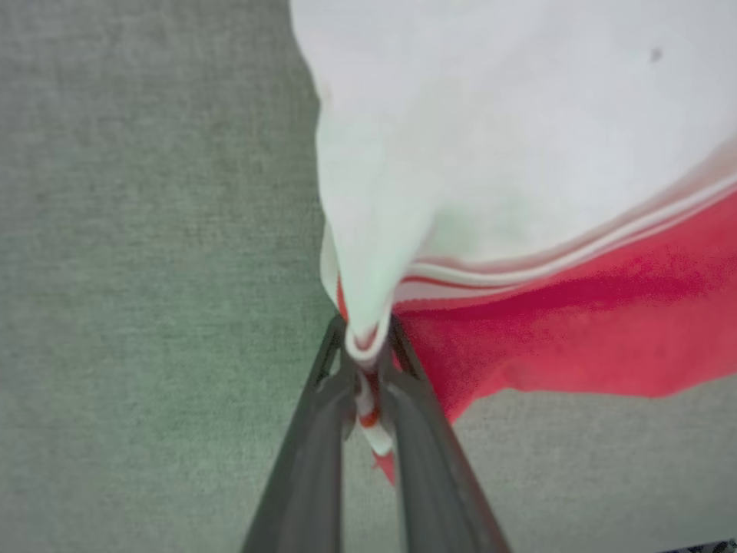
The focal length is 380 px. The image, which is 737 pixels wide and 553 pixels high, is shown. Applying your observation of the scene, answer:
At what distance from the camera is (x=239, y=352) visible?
106mm

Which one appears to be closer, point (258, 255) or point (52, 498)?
point (258, 255)

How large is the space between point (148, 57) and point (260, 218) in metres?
0.040

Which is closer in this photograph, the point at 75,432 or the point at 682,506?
the point at 75,432

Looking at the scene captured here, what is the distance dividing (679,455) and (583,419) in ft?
0.158

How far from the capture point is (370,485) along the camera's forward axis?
13.7 centimetres

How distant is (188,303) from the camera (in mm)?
100

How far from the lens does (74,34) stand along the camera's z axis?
0.243 ft

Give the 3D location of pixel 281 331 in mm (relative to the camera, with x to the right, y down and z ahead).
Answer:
(-24, 15, 104)

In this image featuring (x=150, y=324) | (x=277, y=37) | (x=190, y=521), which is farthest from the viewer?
(x=190, y=521)

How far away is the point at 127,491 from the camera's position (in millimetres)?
125

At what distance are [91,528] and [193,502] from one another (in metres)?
0.040

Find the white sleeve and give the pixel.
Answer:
(533, 137)

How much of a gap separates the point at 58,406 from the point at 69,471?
0.090 feet

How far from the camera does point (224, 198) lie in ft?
0.292

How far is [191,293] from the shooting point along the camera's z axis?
98mm

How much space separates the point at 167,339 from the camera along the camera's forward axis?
0.339ft

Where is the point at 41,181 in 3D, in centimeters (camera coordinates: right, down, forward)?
(-7.6, -2.2, 8.5)
